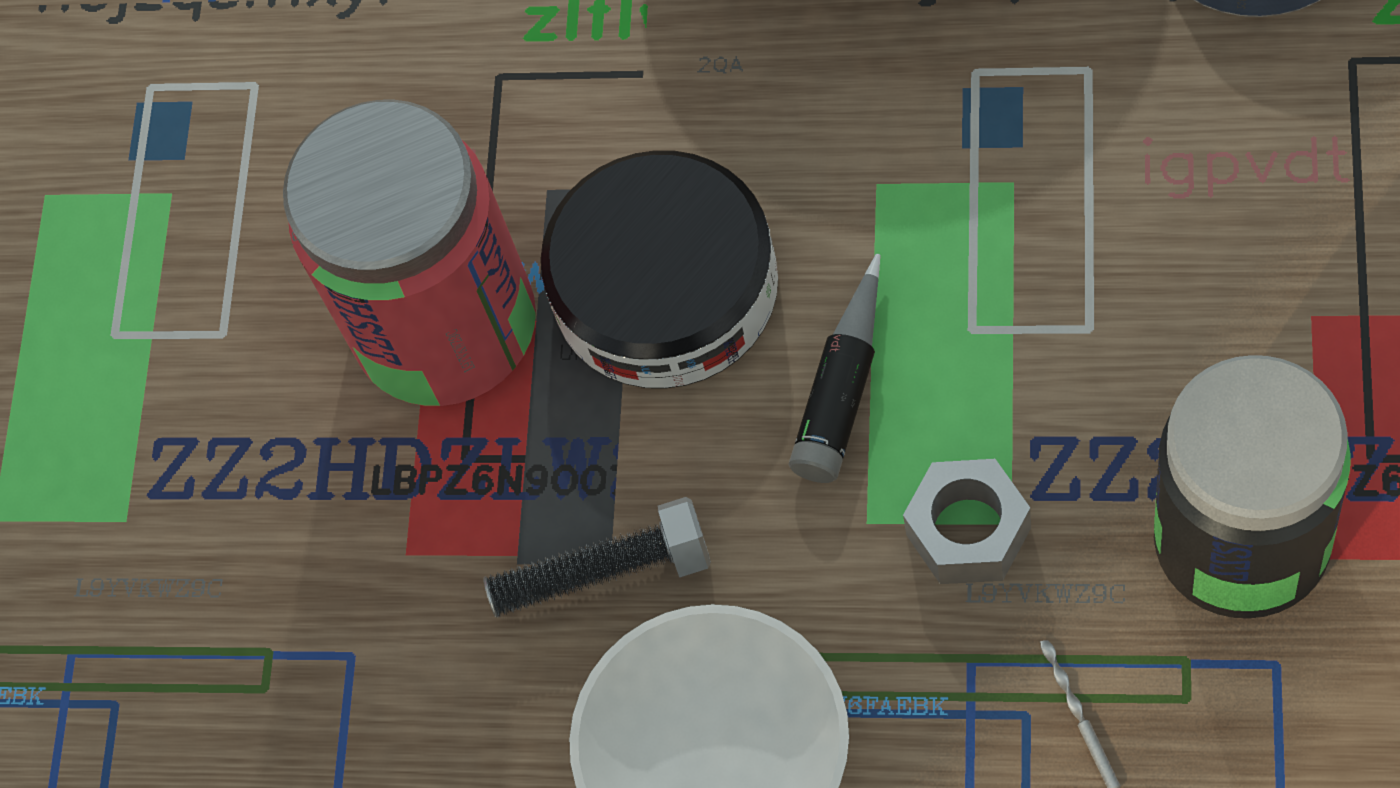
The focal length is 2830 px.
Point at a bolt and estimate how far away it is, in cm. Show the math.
Pixel: (605, 561)
Opposite edges: (488, 597), (701, 531)
Size in pixels = sqrt((701 - 488)^2 + (597 - 531)^2) = 223 px
True size: about 7.9 cm
Depth = focal length * true size / size in pixels = 2830 * 7.9 / 223 = 100.3 cm
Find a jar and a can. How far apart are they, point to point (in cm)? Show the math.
Jar: at (1250, 486), depth: about 89.9 cm
Can: at (660, 269), depth: about 102.7 cm
Difference in the image plane: about 20.3 cm
Depth difference = 102.7 - 89.9 = 12.8 cm
Distance = sqrt(difference in the image plane^2 + depth difference^2) = sqrt(20.3^2 + 12.8^2) = 24.0 cm
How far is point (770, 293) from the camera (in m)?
1.039
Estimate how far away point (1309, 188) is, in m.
1.047
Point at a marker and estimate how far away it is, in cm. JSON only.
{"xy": [838, 387], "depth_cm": 101.8}
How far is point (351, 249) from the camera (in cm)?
95.2
